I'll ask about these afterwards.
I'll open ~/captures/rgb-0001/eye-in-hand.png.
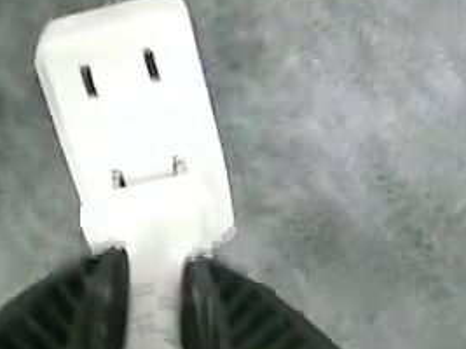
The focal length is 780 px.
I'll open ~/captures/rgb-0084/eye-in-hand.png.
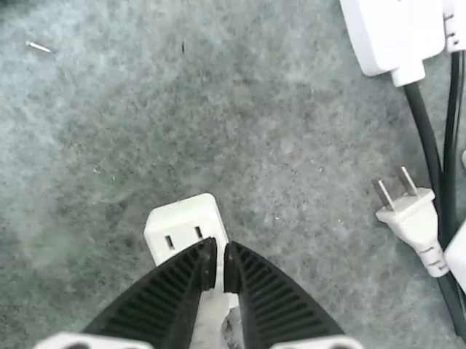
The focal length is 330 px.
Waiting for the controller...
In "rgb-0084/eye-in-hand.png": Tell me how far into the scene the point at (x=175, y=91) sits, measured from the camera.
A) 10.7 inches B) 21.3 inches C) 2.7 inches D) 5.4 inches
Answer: D) 5.4 inches
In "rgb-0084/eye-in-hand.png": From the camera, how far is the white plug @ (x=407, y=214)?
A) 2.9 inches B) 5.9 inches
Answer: B) 5.9 inches
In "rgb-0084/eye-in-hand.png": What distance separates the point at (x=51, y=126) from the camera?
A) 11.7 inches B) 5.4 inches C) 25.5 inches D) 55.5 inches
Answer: B) 5.4 inches
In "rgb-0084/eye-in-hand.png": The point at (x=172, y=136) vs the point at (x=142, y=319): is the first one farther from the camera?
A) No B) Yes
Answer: B) Yes
